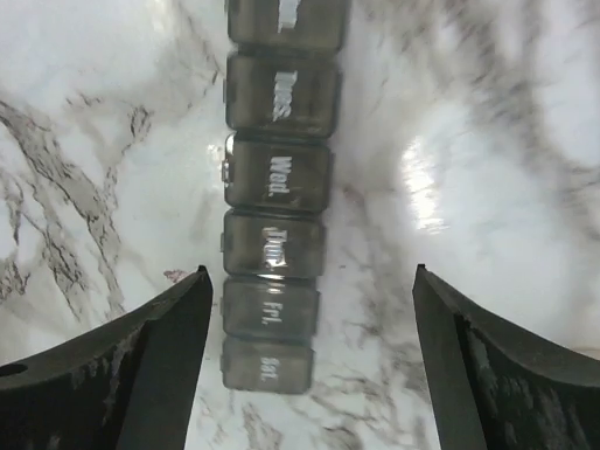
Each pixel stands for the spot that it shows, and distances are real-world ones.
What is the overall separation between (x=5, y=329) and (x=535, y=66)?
27.9 centimetres

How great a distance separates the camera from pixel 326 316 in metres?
0.229

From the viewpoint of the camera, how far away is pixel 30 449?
6.3 cm

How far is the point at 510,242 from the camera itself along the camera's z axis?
0.699 feet

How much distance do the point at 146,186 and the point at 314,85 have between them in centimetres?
9.1

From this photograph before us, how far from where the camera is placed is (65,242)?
22.1 centimetres

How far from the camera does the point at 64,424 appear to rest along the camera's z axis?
0.069m

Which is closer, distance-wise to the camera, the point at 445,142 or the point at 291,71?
the point at 291,71

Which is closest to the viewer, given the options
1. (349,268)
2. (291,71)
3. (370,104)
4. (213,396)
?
(291,71)

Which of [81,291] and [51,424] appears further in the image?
[81,291]

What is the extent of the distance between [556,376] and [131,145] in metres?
0.188

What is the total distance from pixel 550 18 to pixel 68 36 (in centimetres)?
19.7

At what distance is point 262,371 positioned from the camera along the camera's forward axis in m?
0.216

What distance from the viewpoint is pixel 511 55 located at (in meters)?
0.185

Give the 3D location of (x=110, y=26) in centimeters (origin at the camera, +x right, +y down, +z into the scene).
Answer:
(-7.6, -8.0, 18.8)

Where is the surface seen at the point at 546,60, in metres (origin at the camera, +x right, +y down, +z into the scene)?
(0.104, -0.070, 0.185)

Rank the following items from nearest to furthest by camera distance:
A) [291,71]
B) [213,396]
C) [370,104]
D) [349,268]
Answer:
[291,71], [370,104], [349,268], [213,396]

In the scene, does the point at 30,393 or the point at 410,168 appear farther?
the point at 410,168

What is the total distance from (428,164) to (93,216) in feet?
0.507

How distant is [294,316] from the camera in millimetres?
206

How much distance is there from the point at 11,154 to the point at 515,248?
0.234m

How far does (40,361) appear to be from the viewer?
8.4 centimetres

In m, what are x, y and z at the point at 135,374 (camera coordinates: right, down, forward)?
(-0.033, 0.030, 0.093)
